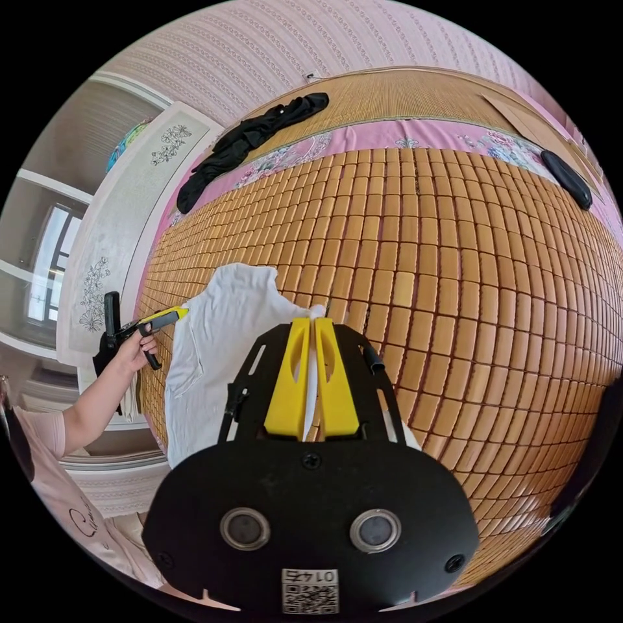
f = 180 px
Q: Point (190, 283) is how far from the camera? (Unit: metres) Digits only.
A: 0.385
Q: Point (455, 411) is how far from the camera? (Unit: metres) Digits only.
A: 0.125
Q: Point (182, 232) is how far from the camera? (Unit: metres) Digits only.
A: 0.521
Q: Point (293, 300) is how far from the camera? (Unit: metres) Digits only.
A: 0.230
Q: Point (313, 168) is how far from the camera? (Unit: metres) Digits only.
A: 0.264
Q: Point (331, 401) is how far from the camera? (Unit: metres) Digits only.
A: 0.067
